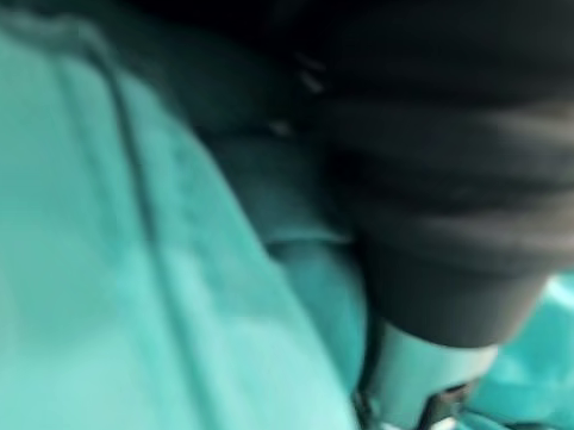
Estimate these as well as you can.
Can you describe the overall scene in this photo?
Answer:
This is a blurry close-up with teal-green material, which looks like fabric, filling the left side. A dark, rounded, ridged object takes up the upper right, with a paler cylindrical part below it. More bright teal material shows at the lower right, and the top of the view is in deep shadow.
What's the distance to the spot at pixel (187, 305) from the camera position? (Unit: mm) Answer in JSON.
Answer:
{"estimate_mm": 89}
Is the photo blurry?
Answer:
Yes, the photo is blurry.
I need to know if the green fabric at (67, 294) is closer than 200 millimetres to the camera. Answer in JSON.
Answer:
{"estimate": true}
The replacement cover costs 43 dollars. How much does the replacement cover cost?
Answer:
The replacement cover costs 43 dollars.
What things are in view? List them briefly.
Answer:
Teal fabric-like material, a dark ridged object, a pale cylindrical part.
